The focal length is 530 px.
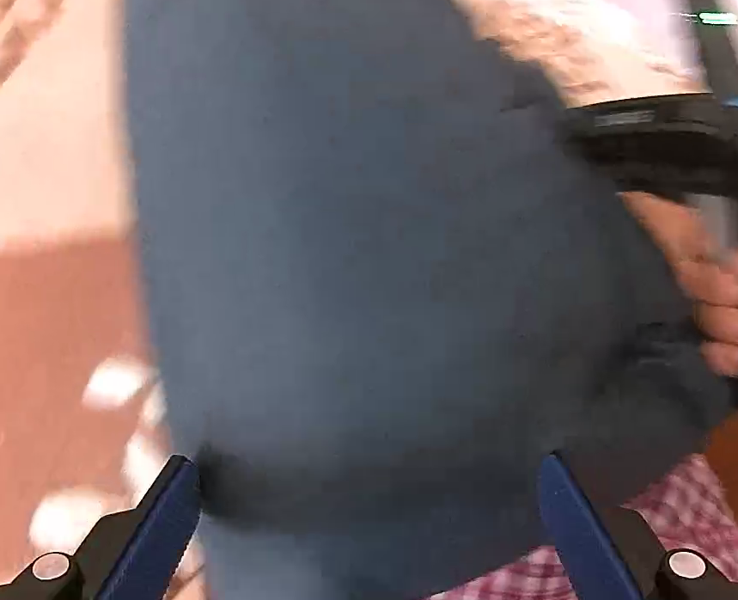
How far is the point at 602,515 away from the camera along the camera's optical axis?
86 mm

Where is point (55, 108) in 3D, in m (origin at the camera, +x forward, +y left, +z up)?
(0.233, 0.167, 0.105)

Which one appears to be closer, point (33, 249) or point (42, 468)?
point (42, 468)

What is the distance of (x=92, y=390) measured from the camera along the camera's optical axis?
0.189 m

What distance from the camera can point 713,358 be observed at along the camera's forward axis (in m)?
0.213

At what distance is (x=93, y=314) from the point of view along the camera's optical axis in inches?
8.02

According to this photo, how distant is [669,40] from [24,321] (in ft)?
6.449

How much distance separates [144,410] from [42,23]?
26.5cm

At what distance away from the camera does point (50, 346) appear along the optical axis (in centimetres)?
18.9

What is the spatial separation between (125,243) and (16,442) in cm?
10.4

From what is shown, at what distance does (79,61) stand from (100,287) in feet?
0.505

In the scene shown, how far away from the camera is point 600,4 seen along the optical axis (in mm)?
923

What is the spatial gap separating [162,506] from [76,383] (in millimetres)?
122

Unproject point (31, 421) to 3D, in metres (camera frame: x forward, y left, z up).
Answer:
(0.172, 0.133, -0.046)

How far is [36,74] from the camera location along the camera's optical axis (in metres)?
0.239

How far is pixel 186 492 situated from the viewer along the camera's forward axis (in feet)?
0.349

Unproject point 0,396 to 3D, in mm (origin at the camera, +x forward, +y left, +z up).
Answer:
(171, 148, -36)

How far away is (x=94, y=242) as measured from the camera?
0.722 ft

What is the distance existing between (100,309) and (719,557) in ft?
1.135
